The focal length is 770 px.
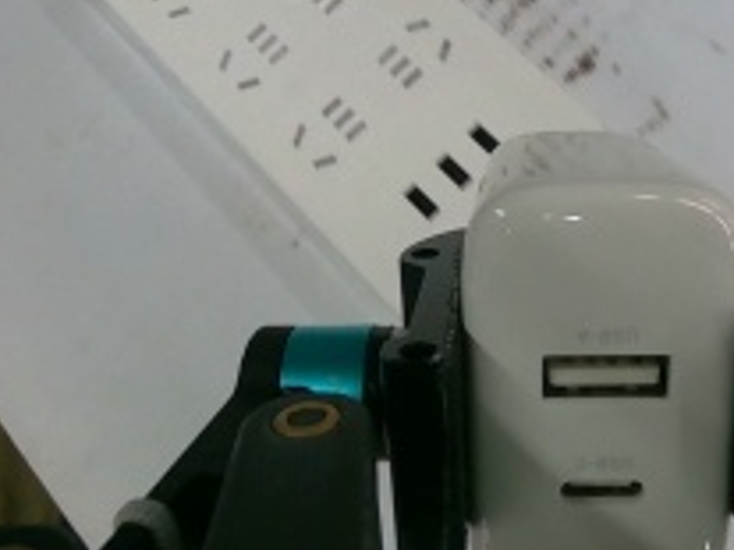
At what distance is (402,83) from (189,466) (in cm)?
19.5

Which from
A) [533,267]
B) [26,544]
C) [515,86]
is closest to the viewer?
[26,544]

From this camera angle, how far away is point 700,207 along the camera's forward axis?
0.080m

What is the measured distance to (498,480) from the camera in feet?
0.299

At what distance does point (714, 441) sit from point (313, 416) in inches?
1.84

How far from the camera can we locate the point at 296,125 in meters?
0.263

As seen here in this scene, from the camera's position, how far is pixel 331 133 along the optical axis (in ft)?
0.845

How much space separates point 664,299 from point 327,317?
195 mm

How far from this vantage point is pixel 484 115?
242 millimetres

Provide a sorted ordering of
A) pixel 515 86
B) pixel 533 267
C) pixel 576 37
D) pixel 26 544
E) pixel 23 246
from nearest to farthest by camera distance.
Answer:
pixel 26 544
pixel 533 267
pixel 515 86
pixel 576 37
pixel 23 246

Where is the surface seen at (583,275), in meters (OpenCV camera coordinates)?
(0.024, 0.000, 0.083)

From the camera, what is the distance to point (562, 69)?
0.884ft

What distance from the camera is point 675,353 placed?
83 mm

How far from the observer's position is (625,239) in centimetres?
8.1

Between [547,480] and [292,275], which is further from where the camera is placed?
[292,275]

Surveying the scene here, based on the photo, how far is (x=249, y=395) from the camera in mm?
88

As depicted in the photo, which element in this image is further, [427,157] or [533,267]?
[427,157]

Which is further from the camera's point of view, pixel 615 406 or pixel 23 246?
pixel 23 246

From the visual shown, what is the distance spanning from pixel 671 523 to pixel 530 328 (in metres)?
0.030

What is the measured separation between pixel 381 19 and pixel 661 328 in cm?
20.5

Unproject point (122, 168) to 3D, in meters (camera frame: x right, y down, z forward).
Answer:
(-0.090, -0.040, 0.314)

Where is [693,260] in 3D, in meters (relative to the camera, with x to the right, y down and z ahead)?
(0.036, -0.002, 0.081)

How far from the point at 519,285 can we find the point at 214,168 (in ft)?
0.762
